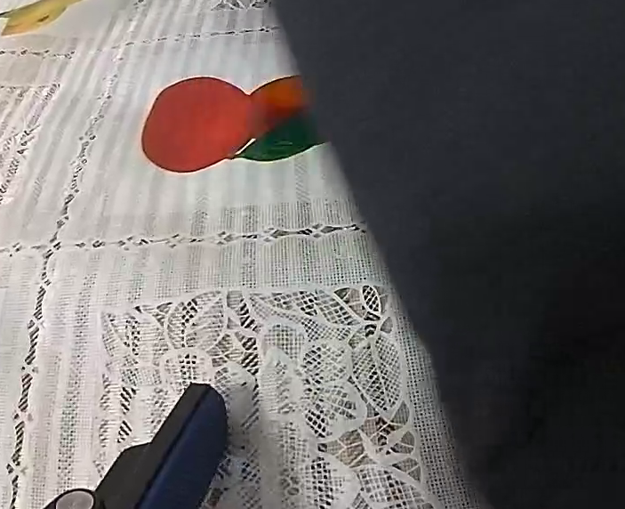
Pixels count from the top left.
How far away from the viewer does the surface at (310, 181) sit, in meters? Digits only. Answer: 0.174
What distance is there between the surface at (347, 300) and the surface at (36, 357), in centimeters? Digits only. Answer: 8.8
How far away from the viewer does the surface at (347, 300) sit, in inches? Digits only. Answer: 5.7
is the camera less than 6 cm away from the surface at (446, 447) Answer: no
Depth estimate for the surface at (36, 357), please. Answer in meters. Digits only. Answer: 0.135
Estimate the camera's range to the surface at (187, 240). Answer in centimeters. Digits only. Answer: 16.0
